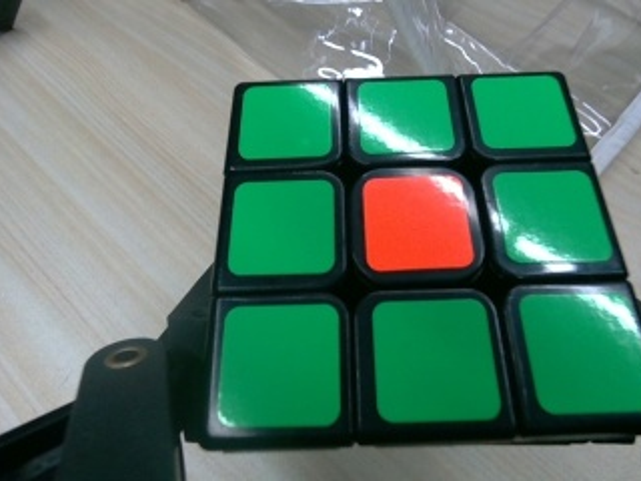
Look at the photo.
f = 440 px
[request] What's the camera's distance to the cube @ x=423, y=257, in mm? Reply in plain English.
[reply] The camera is 68 millimetres from the cube @ x=423, y=257.
[request] What's the depth to pixel x=473, y=357, in mm? Reply in plain English.
[reply] Looks like 60 millimetres.
[request] Tell me the distance from the viewpoint to pixel x=285, y=293. (in mm) Reply in plain English.
[reply] The depth is 68 millimetres.
[request] How far back from the lens is pixel x=37, y=233, in mm? Reply in plain English.
[reply] Estimated at 196 millimetres.
[request] Along the viewing direction, how far away is pixel x=311, y=383, in mm? Reply in plain English.
[reply] I'd estimate 61 millimetres.
[request] Report the depth value at pixel x=17, y=109. (in mm) Reply in plain English.
[reply] Pixel x=17, y=109 sits about 228 millimetres away.
